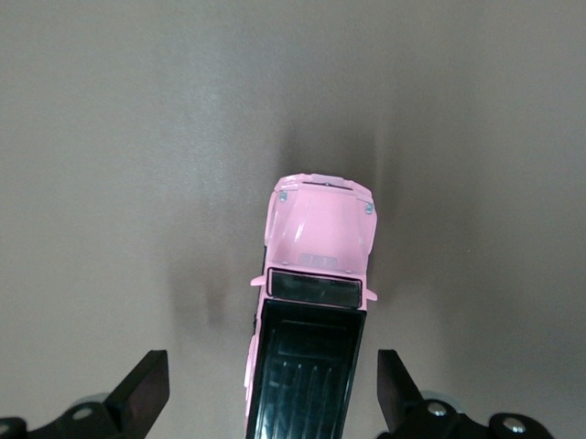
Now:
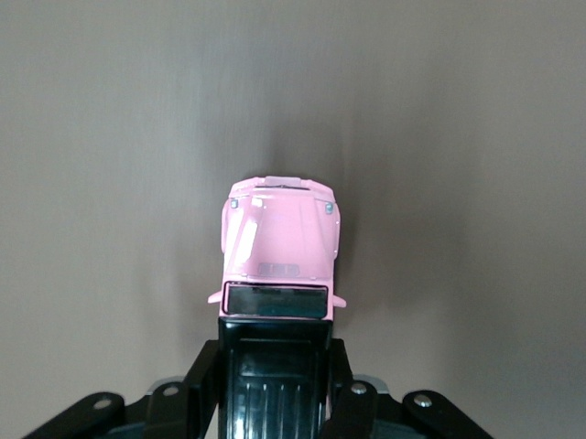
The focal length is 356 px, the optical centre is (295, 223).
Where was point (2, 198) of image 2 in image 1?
[56, 290]
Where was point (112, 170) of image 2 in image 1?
[146, 265]
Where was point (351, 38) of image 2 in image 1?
[346, 152]
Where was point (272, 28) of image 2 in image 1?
[278, 146]
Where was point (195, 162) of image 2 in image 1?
[216, 257]
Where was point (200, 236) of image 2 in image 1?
[221, 317]
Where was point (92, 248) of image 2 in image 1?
[131, 329]
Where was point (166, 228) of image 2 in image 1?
[192, 311]
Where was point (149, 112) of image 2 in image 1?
[177, 218]
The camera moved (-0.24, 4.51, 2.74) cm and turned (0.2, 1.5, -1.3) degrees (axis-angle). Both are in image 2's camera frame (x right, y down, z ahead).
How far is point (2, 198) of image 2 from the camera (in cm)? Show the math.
In image 1: (56, 290)
Lens distortion: small
Without the rotation = (56, 290) rotated by (-0.2, -1.5, 1.3) degrees = (41, 287)
Disparity in y = 287 - 198 = 89 px
Pixels from centre = 287 - 223 = 64 px
Depth = (focal length * move down - pixels from centre * move ahead) / disparity = (356 * 4.51 - 64 * 2.74) / 89 = (1605.56 - 175.36) / 89 = 1430.2 / 89 = 16.1 cm
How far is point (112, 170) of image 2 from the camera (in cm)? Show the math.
In image 1: (146, 265)
Lens distortion: small
Without the rotation = (146, 265) rotated by (-0.2, -1.5, 1.3) degrees = (134, 263)
Disparity in y = 263 - 170 = 93 px
Pixels from centre = 263 - 223 = 40 px
Depth = (focal length * move down - pixels from centre * move ahead) / disparity = (356 * 4.51 - 40 * 2.74) / 93 = (1605.56 - 109.6) / 93 = 1495.96 / 93 = 16.1 cm
